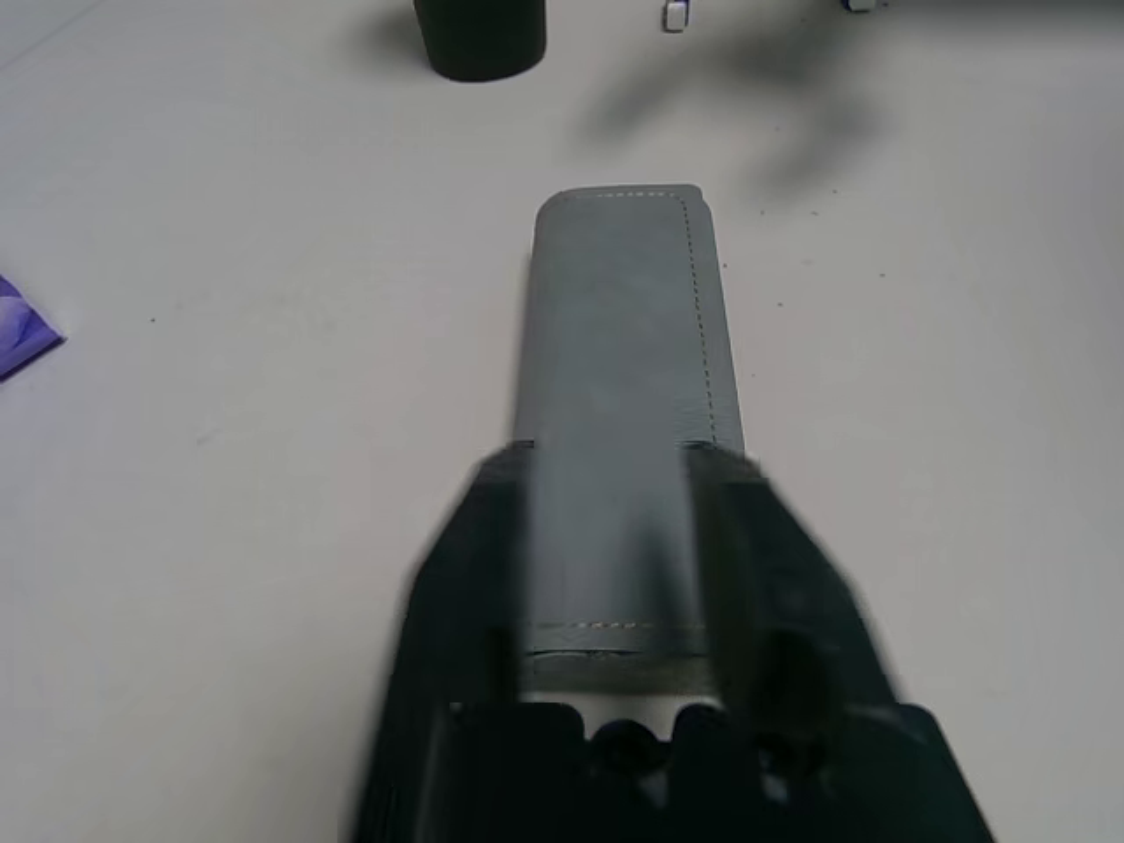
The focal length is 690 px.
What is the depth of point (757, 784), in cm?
5.7
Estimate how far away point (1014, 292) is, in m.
0.21
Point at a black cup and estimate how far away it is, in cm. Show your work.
Location: (478, 39)
Edge pixels: (424, 41), (545, 41)
Span in the image = 545 − 424 = 121 px
True span ≈ 5.8 cm
Depth = focal length × true span / span in the image = 690 × 5.8 / 121 = 33.1 cm
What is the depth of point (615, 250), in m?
0.20
